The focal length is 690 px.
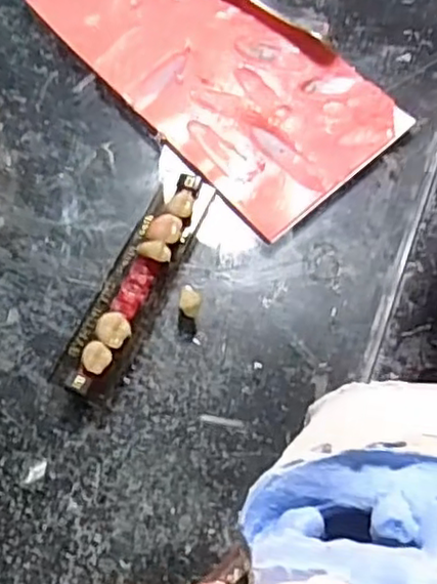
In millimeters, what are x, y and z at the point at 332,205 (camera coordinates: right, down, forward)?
(40, -31, 244)

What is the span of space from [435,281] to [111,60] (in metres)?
0.15

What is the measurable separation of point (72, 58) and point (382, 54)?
0.402 feet

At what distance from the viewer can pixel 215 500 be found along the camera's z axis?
8.34 inches

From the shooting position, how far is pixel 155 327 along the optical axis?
23.1 cm

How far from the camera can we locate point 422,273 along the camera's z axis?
0.24 meters

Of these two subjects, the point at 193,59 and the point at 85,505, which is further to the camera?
the point at 193,59

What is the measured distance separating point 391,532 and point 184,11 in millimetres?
220

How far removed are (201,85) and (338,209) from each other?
0.234ft

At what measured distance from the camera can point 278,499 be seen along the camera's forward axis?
0.15m

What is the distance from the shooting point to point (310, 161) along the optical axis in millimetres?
249

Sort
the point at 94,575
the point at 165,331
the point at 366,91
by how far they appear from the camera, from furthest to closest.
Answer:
the point at 366,91
the point at 165,331
the point at 94,575

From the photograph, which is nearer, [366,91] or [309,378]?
[309,378]

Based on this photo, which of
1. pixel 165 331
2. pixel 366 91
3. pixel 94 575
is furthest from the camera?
pixel 366 91

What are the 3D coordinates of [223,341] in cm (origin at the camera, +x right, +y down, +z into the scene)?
(0.2, 1.6, 22.8)

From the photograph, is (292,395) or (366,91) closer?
(292,395)

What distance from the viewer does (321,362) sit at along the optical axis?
0.739ft

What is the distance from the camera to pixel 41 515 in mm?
210

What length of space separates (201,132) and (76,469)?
124 millimetres

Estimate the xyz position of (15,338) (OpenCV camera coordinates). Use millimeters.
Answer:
(-66, 15, 225)

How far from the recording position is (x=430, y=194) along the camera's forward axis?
0.824 feet

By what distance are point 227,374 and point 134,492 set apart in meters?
0.05

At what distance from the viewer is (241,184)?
0.797 feet
